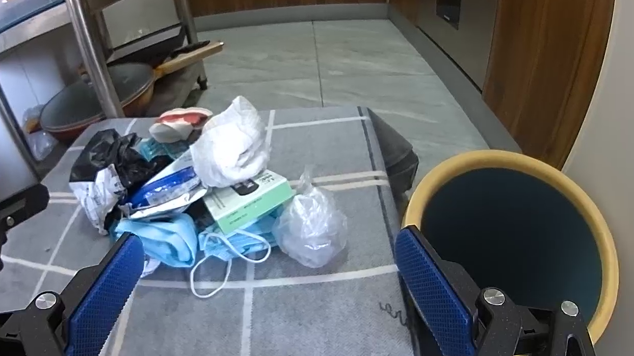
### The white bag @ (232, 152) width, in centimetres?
8.4 cm

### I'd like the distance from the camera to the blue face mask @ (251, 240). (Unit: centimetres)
27.3 cm

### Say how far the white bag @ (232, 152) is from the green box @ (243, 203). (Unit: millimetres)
51 mm

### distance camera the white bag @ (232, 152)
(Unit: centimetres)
28.1 cm

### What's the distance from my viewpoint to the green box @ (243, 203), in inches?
10.0 in

